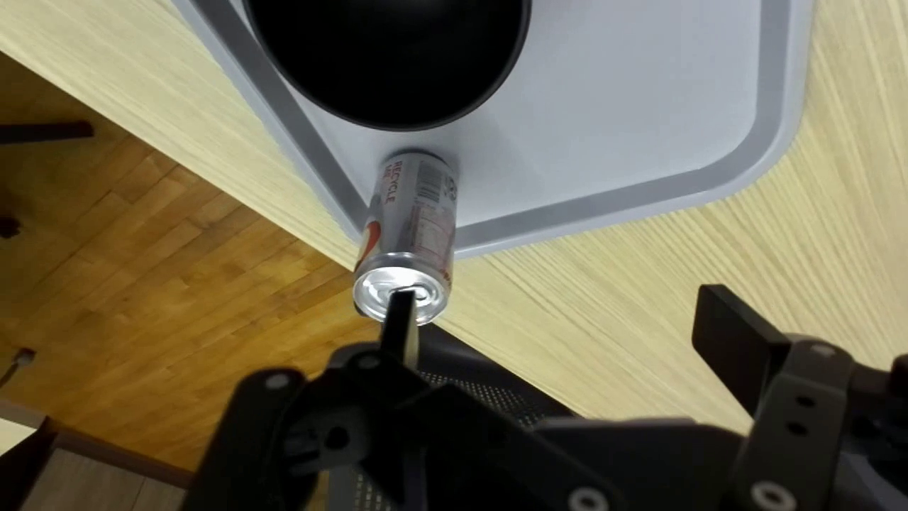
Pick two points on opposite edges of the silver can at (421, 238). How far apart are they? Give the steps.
Physical size: about 5.4 cm
Opposite edges: (362, 233), (454, 241)
Size in the image = sqrt((454 - 362)^2 + (241 - 233)^2) = 92 px
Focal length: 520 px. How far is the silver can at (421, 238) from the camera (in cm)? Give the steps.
Distance = focal length * physical size / size in the image = 520 * 5.4 / 92 = 30.5 cm
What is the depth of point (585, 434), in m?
0.091
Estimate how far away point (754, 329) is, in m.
0.127
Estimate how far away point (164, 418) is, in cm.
233.2
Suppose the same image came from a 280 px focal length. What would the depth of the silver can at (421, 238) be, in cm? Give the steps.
Distance = focal length * physical size / size in the image = 280 * 5.4 / 92 = 16.4 cm
